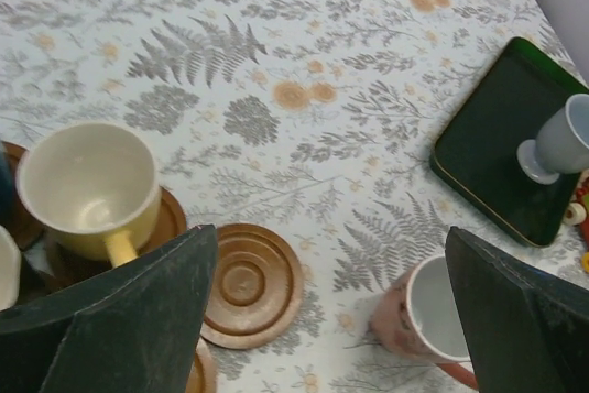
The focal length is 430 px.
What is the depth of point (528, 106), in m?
0.61
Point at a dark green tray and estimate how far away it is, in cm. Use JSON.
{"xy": [526, 87], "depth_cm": 63.2}
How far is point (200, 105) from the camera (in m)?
0.45
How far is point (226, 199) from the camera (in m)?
0.41
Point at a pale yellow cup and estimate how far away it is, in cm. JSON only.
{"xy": [88, 178], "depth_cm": 32.0}
